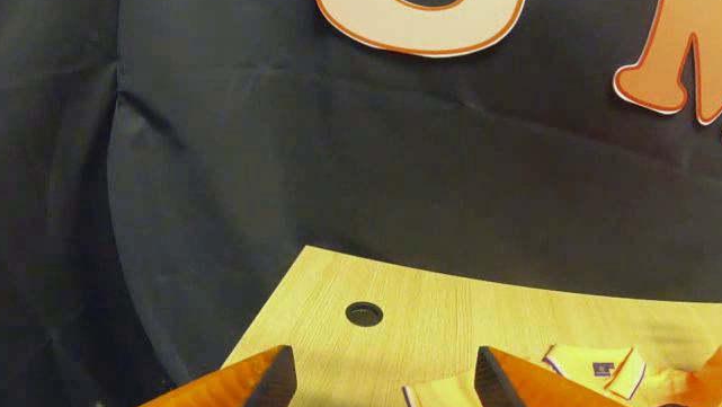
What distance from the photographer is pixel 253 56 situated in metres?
0.48

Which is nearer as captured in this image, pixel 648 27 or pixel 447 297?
pixel 648 27

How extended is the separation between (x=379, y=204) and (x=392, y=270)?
14.9 cm

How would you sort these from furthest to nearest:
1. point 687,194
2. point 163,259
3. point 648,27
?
1. point 163,259
2. point 687,194
3. point 648,27

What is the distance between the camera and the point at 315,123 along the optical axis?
53.2cm

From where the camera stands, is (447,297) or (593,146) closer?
(593,146)

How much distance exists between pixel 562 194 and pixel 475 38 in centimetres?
29.1

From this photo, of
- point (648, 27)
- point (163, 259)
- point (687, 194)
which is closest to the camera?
point (648, 27)

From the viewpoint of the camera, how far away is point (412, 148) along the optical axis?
1.707ft

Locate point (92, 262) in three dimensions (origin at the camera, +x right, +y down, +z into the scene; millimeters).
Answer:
(-455, 113, 479)

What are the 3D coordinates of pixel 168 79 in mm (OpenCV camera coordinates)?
(-298, -212, 466)

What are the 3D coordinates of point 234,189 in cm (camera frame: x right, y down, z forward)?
(-20.7, -2.4, 56.5)

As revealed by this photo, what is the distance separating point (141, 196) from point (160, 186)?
0.04 metres

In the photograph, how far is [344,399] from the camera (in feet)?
1.24

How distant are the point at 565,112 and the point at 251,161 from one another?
1.563ft

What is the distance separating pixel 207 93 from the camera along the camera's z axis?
490 millimetres

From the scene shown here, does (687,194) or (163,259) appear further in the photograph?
(163,259)

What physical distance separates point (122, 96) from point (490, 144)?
1.903ft

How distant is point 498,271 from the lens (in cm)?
60.6

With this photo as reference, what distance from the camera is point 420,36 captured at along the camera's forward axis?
42.2cm

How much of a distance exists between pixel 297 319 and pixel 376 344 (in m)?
0.12

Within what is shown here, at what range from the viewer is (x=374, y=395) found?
0.39 meters

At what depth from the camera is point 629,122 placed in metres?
0.39
